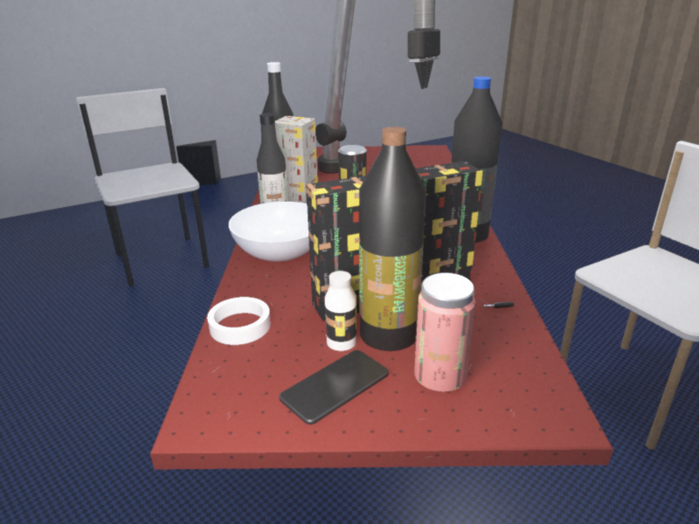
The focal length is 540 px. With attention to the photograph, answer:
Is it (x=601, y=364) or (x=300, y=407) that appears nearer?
(x=300, y=407)

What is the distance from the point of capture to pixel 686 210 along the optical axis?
1850 mm

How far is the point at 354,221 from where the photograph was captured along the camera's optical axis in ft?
2.602

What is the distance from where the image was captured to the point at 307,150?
3.848 feet

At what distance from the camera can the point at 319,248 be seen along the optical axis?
2.598ft

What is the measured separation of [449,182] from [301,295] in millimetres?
311

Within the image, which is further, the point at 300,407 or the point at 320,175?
the point at 320,175

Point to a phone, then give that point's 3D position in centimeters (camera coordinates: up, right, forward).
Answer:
[333,386], at (-16.3, -2.1, 70.9)

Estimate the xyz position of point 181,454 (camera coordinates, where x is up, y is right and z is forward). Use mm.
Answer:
(-223, -195, 628)

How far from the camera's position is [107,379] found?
2079mm

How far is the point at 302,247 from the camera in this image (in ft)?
3.223

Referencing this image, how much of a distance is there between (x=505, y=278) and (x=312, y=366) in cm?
40.6

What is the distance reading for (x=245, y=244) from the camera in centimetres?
97.6

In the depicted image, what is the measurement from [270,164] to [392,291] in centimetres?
49.5

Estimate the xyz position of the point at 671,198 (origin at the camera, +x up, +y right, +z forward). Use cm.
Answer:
(22.0, 112.1, 188.6)

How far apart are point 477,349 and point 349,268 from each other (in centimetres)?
22.4

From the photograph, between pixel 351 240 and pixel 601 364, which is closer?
pixel 351 240

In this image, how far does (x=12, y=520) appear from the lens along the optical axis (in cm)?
154.8

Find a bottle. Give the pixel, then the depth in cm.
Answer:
(391,245), 70.4 cm
